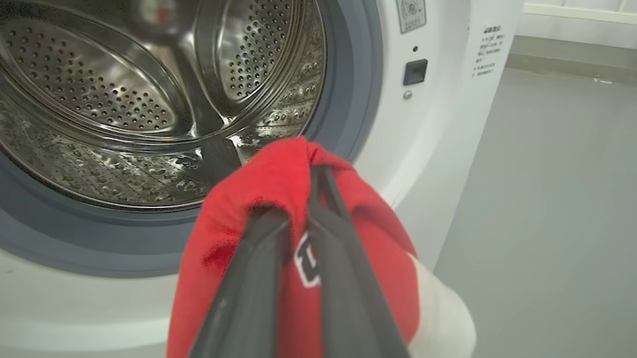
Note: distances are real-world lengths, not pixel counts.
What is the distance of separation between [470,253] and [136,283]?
651 mm

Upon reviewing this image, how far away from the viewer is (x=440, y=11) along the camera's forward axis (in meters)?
0.27

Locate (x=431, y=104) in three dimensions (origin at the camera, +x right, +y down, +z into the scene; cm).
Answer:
(11.3, -7.6, 33.4)

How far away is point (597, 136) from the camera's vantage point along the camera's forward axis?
1024 millimetres

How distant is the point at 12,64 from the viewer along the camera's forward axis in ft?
1.58

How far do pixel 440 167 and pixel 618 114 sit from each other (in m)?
1.18

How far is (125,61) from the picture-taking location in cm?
54.4

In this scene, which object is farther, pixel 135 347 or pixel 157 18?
pixel 157 18

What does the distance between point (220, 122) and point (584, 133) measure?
3.599 ft

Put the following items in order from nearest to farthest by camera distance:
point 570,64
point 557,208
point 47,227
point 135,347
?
point 47,227
point 135,347
point 557,208
point 570,64

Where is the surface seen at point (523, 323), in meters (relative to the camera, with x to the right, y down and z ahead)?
(0.364, 0.258, 0.620)

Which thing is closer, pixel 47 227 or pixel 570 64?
pixel 47 227

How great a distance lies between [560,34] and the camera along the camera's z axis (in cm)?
162.5

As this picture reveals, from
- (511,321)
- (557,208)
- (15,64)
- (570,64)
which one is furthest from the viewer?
(570,64)

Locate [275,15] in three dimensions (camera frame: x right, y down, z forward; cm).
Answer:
(-8.2, -31.0, 60.5)

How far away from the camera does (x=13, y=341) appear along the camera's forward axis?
0.941 ft

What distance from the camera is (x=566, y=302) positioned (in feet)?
2.12

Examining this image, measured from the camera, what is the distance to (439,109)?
0.33 meters

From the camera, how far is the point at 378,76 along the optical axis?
0.29m

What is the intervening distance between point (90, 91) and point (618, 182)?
4.064 ft

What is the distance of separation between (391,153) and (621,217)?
767 millimetres

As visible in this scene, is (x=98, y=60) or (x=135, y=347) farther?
(x=98, y=60)

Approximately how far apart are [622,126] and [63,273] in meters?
1.46
